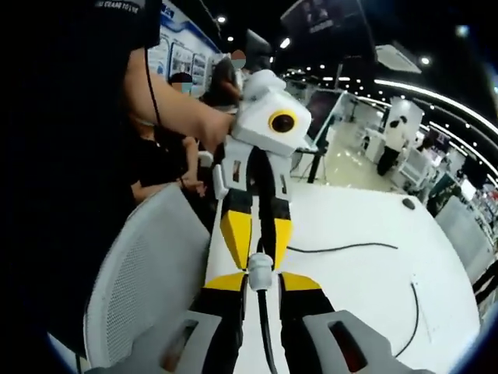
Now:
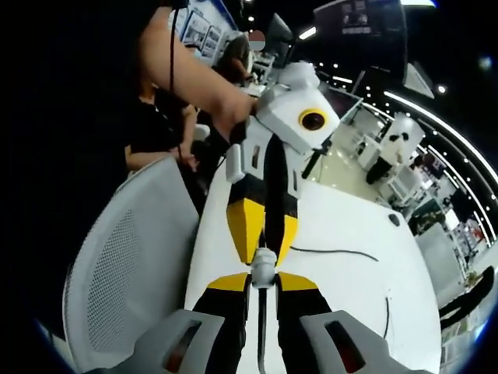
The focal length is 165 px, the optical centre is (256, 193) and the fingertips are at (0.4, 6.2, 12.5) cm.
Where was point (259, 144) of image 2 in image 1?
[238, 159]
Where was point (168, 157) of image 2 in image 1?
[169, 186]
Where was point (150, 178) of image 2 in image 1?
[156, 206]
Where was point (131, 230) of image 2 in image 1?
[145, 251]
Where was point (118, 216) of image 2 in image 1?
[131, 240]
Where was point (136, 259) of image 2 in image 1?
[153, 275]
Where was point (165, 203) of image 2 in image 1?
[174, 227]
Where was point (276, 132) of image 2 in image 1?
[254, 143]
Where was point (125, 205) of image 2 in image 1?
[136, 231]
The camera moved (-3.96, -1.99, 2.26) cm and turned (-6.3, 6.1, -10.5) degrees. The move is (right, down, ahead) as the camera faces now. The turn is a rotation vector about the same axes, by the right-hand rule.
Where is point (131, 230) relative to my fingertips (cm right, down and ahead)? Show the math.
Same point in image 1: (145, 251)
Lens distortion: large, but it mostly cancels out here
With the camera's turn undone = (145, 251) rotated by (6.3, -6.1, 10.5) degrees = (113, 212)
Parallax in x = 113 - 131 = -18 px
Pixels from centre = 113 - 256 = -143 px
Depth = (focal length · move right - pixels from centre · move ahead) / parallax = (165 · (-3.96) - (-143) · 2.26) / (-18) = (-653.4 - (-323.18)) / (-18) = -330.22 / (-18) = 18.3 cm
Right of the camera ≈ -17.8 cm
Down from the camera ≈ 5.3 cm
From the fingertips = (right, down, depth) - fingertips = (-17.8, 5.3, 18.3) - (0.4, 6.2, 12.5) = (-18.2, -0.9, 5.8) cm
Between the fingers? no
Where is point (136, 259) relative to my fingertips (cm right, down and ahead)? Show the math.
Same point in image 1: (153, 275)
Lens distortion: large, but it mostly cancels out here
With the camera's turn undone = (153, 275) rotated by (6.3, -6.1, 10.5) degrees = (119, 237)
Parallax in y = 237 - 259 = -22 px
Pixels from centre = 237 - 193 = 44 px
Depth = (focal length · move down - pixels from centre · move ahead) / parallax = (165 · (-1.99) - 44 · 2.26) / (-22) = (-328.35 - 99.44) / (-22) = -427.79 / (-22) = 19.4 cm
Right of the camera ≈ -18.8 cm
Down from the camera ≈ 10.3 cm
From the fingertips = (right, down, depth) - fingertips = (-18.8, 10.3, 19.4) - (0.4, 6.2, 12.5) = (-19.2, 4.1, 6.9) cm
Between the fingers? no
